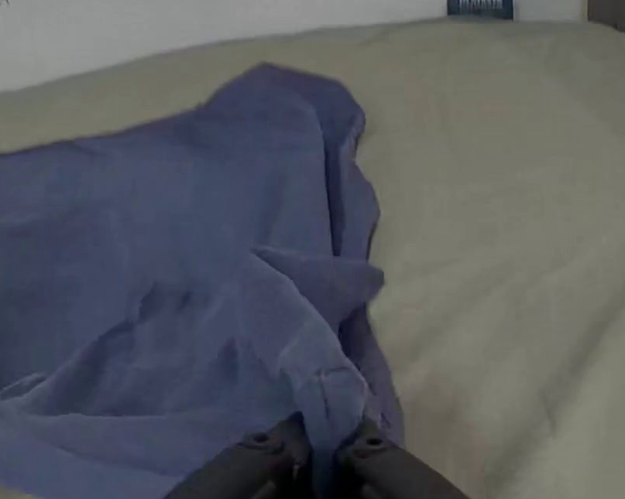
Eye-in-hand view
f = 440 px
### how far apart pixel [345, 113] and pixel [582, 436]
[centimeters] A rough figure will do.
35

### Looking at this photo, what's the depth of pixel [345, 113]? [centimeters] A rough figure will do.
43

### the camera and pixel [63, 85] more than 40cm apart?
Yes.

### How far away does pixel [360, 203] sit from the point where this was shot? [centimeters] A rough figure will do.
32

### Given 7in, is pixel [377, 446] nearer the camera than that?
Yes.

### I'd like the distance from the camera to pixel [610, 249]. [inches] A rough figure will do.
10

